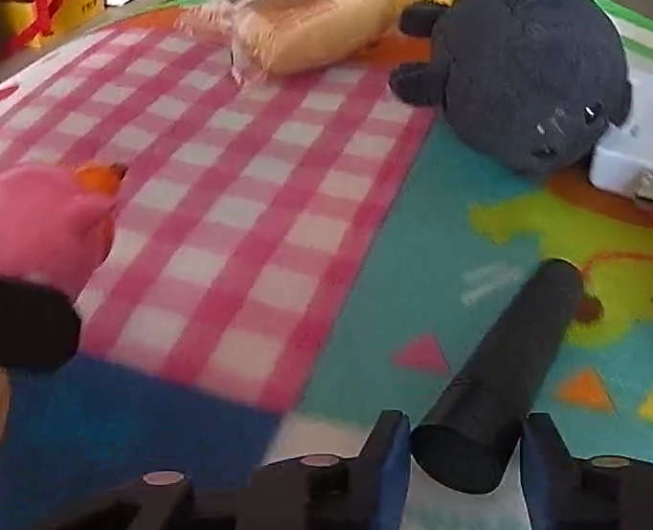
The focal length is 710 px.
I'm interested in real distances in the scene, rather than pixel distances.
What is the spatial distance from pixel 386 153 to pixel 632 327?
0.390ft

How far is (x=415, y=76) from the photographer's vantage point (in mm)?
241

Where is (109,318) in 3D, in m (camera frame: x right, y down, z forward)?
(-0.067, 0.016, 0.213)

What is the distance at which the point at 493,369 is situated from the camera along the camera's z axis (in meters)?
0.148

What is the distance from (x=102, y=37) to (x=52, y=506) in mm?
278

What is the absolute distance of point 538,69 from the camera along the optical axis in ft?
0.714

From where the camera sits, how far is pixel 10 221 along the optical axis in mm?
146

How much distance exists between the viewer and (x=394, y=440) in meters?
0.116

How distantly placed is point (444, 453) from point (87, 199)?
9.3cm

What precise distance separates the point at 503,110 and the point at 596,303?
7.1cm

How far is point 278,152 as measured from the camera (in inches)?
10.87

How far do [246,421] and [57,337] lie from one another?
60mm

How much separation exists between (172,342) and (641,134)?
0.592 ft

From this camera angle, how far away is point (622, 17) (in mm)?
376

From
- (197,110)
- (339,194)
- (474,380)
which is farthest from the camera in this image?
(197,110)

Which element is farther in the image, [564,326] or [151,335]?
[151,335]

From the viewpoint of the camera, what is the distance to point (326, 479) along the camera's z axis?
0.317 feet

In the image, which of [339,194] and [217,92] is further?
[217,92]

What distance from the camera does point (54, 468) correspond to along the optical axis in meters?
0.174

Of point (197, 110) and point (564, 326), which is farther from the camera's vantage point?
point (197, 110)

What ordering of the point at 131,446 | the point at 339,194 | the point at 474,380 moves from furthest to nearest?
the point at 339,194
the point at 131,446
the point at 474,380

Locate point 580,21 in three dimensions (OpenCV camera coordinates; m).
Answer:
(0.083, -0.083, 0.219)

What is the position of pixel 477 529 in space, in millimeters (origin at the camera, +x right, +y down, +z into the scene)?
(33, 61, 155)
